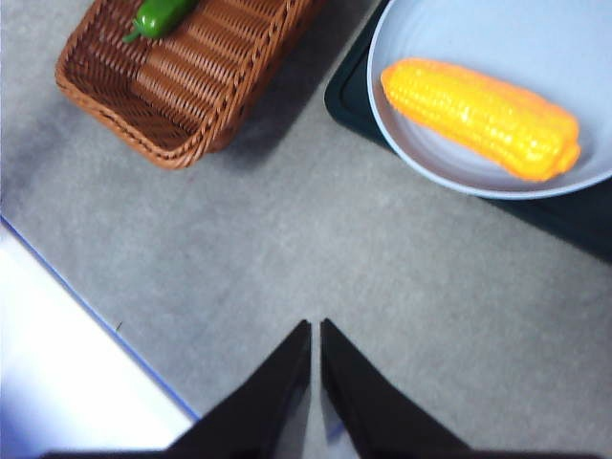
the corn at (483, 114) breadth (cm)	4.4
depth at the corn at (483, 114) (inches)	10.4
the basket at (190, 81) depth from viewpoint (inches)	15.5
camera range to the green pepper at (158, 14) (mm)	381
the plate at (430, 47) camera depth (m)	0.329
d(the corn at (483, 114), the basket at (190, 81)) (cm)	25.9
